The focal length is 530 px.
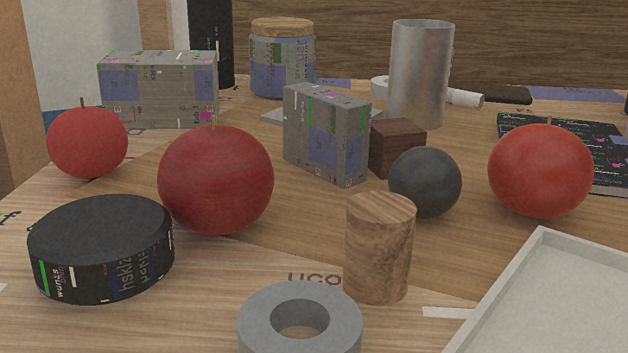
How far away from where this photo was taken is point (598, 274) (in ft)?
1.154

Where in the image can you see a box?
(160, 87)

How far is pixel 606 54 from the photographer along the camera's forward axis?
1033 millimetres

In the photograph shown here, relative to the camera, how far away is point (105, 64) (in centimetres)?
55.6

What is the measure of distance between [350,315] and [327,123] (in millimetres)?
208

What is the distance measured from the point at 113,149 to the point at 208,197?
0.151 m

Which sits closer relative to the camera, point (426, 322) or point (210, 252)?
point (426, 322)

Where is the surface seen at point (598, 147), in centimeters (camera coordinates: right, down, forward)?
(29.1, -3.0, 54.3)

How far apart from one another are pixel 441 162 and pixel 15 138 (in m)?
1.854

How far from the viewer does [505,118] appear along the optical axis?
2.034ft

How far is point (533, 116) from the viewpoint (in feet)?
2.061

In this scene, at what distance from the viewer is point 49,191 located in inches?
17.72

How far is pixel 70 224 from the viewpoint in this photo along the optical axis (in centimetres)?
33.3

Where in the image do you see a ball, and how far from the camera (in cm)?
[427,180], 38.7 cm

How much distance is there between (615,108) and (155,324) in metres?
0.659

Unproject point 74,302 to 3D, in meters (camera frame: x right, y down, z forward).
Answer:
(-0.138, 0.073, 0.312)

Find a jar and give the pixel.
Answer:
[281, 54]

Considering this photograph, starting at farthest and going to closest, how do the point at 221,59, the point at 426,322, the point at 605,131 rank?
the point at 221,59
the point at 605,131
the point at 426,322

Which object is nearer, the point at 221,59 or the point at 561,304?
the point at 561,304

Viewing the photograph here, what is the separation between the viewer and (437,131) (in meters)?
0.605

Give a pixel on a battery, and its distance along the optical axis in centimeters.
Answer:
(465, 98), 68.0 centimeters
